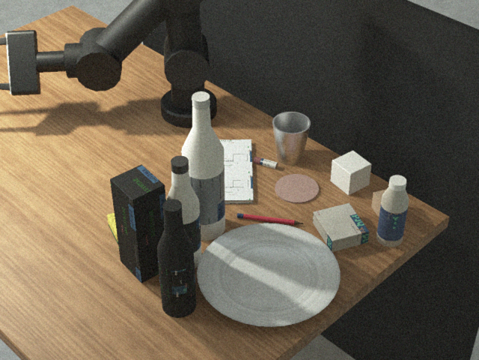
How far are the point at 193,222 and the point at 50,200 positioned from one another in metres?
0.370

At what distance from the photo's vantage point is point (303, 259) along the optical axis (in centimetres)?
156.2

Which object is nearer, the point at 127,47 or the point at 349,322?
the point at 127,47

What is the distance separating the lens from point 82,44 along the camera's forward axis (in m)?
1.800

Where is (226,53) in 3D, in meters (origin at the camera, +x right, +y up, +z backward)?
(-0.036, 0.346, -2.331)

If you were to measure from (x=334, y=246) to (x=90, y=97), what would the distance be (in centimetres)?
73.5

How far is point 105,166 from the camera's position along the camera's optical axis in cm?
178.4

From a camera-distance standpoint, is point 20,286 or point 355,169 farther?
point 355,169

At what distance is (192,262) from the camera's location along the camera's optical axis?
1403 millimetres

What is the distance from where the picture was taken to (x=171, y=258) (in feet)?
4.503

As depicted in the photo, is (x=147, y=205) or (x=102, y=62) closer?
(x=147, y=205)

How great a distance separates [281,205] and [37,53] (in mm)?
612

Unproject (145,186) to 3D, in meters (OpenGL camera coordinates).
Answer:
(-0.157, -0.011, -1.425)

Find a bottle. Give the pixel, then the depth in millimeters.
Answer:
[393, 213], 1541 millimeters

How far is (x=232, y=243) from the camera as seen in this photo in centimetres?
158.7

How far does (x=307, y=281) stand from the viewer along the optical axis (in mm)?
1521

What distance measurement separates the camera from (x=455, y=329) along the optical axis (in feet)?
7.125

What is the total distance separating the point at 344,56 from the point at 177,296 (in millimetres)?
834

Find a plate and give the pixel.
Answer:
(268, 274)
